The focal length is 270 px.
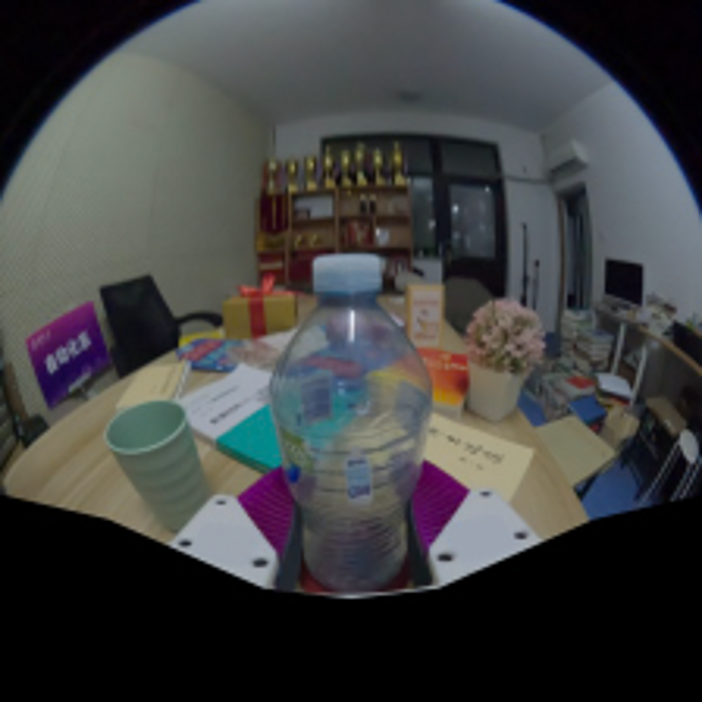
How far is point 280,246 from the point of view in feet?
10.039

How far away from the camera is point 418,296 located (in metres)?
0.618

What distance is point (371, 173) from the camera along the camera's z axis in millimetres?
2754

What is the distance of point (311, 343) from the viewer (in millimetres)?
93

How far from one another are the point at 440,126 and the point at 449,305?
2.493 m

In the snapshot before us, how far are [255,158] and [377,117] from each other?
66.21 inches

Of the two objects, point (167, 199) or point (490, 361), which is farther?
point (167, 199)

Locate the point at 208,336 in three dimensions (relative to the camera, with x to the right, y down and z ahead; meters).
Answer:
(-0.444, -0.039, 0.760)

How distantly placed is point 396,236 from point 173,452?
3.205 metres

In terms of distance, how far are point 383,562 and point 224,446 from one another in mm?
239

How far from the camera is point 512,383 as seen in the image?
0.328 metres

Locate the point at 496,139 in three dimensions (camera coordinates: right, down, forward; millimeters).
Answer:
(1936, -2824, 2403)

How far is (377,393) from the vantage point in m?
0.089

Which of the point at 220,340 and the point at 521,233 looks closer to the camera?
the point at 220,340

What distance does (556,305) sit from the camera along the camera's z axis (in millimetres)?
3017

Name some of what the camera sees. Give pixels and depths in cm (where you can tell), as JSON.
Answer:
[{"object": "desk", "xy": [95, 471]}, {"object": "green cup", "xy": [158, 465], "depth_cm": 14.4}]

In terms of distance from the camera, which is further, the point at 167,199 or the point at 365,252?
the point at 365,252

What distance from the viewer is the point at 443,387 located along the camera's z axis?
16.28 inches
